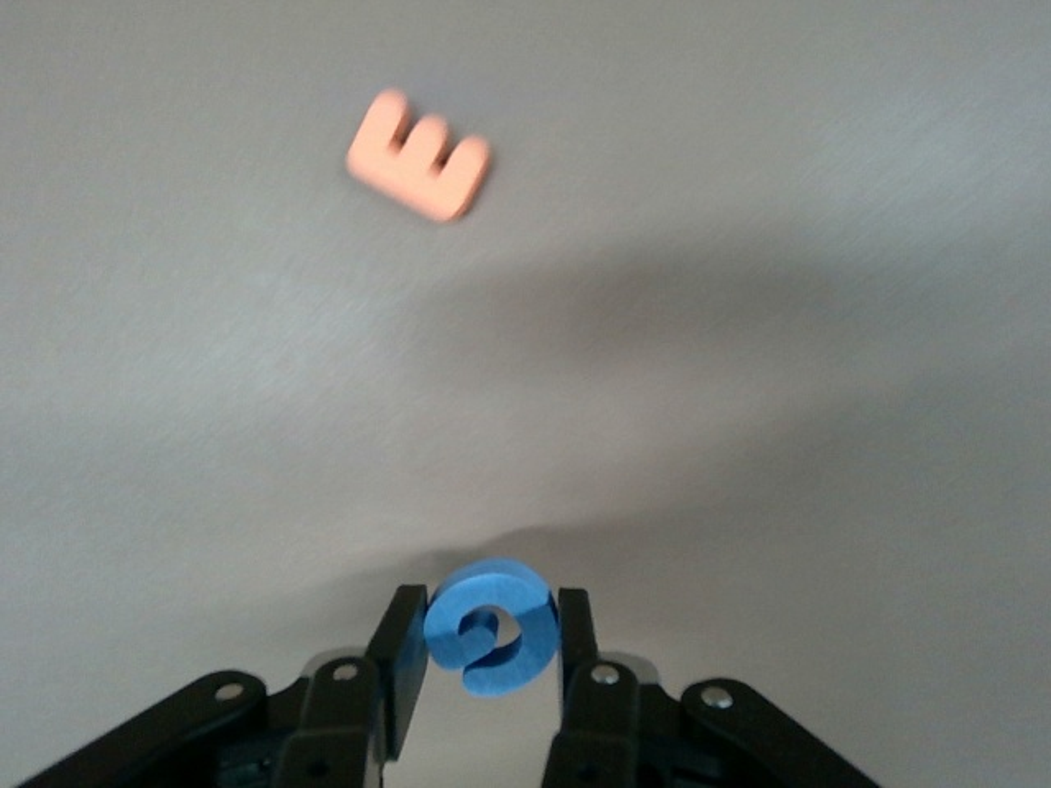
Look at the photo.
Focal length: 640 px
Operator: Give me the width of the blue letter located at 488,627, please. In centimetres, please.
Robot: 3.3
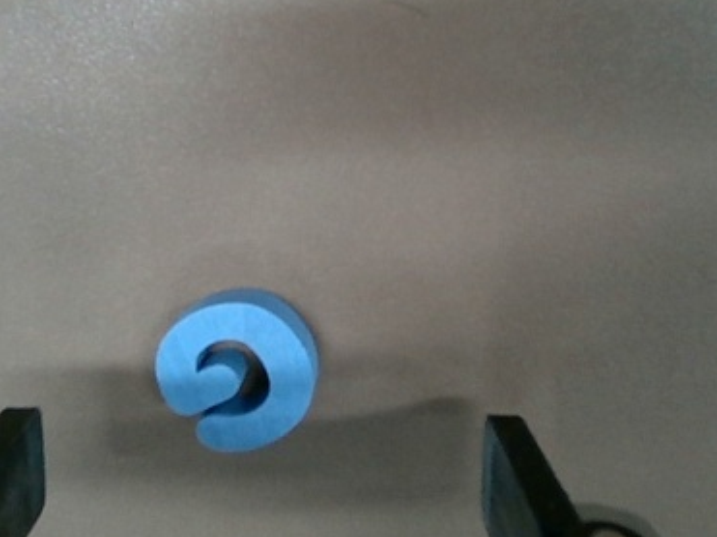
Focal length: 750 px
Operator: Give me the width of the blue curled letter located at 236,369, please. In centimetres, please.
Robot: 3.3
